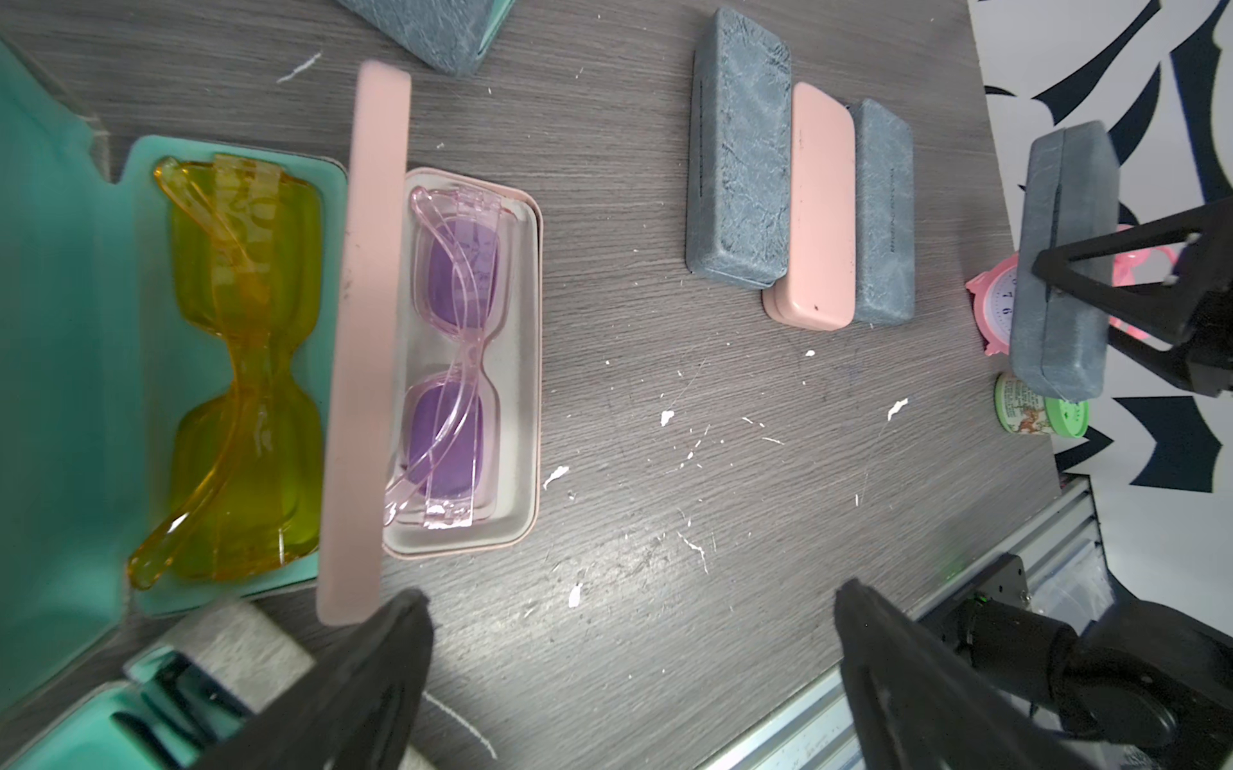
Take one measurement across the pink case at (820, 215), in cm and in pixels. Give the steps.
Real span ≈ 17.0 cm
Opposite edges: (804, 328), (838, 102)
Span in pixels = √((838 - 804)² + (328 - 102)²) = 229 px
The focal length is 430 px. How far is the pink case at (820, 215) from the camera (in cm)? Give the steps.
Distance = focal length × real span / span in pixels = 430 × 17.0 / 229 = 31.9 cm
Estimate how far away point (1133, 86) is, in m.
0.454
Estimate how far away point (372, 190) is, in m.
0.128
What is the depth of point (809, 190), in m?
0.302
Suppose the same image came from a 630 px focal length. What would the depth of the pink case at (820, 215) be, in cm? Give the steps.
Distance = focal length × real span / span in pixels = 630 × 17.0 / 229 = 46.8 cm
